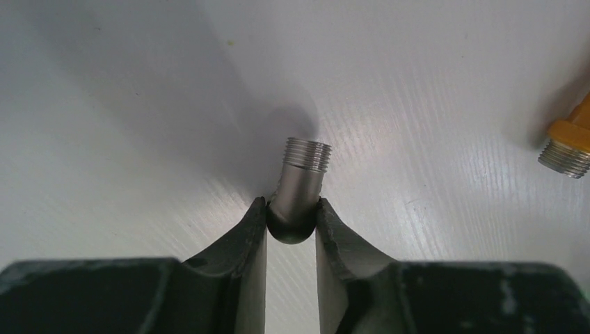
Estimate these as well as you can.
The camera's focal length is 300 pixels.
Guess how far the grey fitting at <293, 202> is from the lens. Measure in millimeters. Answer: 125 mm.
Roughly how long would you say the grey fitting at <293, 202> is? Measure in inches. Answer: 1.8 in.
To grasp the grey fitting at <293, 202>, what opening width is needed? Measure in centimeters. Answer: 1.8 cm.
